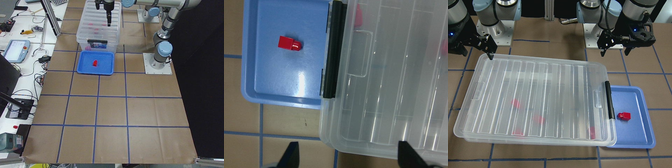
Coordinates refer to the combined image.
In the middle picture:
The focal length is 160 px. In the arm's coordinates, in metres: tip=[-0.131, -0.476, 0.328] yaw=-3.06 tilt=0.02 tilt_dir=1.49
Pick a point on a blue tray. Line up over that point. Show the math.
Blue tray: pixel (273, 78)
Going straight down, the gripper lands at: (341, 90)
Error right in the image ≈ -0.201 m
Error up in the image ≈ 0.034 m
Image right, in the arm's axes = (cos(yaw), sin(yaw)) = (cos(-3.06), sin(-3.06)) = (-0.997, -0.082)
Image up, in the arm's axes = (-sin(yaw), cos(yaw)) = (0.082, -0.997)
Move = error right · image right + error up · image up = -0.201 · (-0.997, -0.082) + 0.034 · (0.082, -0.997) = (0.203, -0.017) m
Target = tip + move = (-0.131, -0.476) + (0.203, -0.017) = (0.072, -0.493) m
Distance to move = √(0.203² + (-0.017)²) = 0.204 m
Already lined up (within 0.02 m)? 0.204 ≥ 0.02, so no
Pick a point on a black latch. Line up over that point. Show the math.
Black latch: pixel (332, 49)
Going straight down, the gripper lands at: (341, 90)
Error right in the image ≈ -0.019 m
Error up in the image ≈ 0.104 m
Image right, in the arm's axes = (cos(yaw), sin(yaw)) = (cos(-3.06), sin(-3.06)) = (-0.997, -0.082)
Image up, in the arm's axes = (-sin(yaw), cos(yaw)) = (0.082, -0.997)
Move = error right · image right + error up · image up = -0.019 · (-0.997, -0.082) + 0.104 · (0.082, -0.997) = (0.027, -0.102) m
Target = tip + move = (-0.131, -0.476) + (0.027, -0.102) = (-0.104, -0.578) m
Distance to move = √(0.027² + (-0.102)²) = 0.106 m
Already lined up (within 0.02 m)? 0.106 ≥ 0.02, so no
